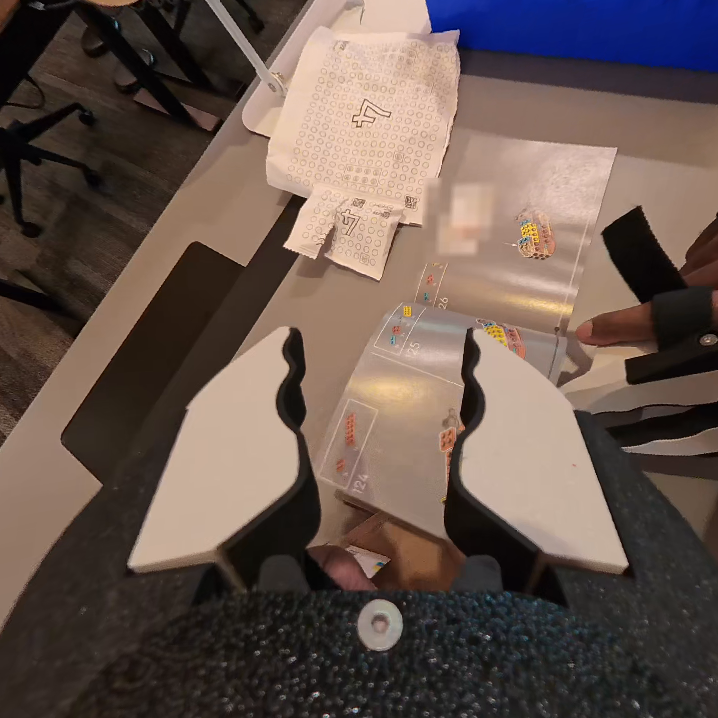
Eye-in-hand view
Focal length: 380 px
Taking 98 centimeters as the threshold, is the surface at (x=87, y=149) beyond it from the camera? yes
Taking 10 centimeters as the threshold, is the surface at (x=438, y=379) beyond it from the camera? yes
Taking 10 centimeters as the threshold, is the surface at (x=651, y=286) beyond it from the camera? yes
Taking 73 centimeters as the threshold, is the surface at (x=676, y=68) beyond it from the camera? no
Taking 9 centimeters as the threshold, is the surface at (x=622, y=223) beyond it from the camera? yes
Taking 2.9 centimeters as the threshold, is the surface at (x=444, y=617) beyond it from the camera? yes
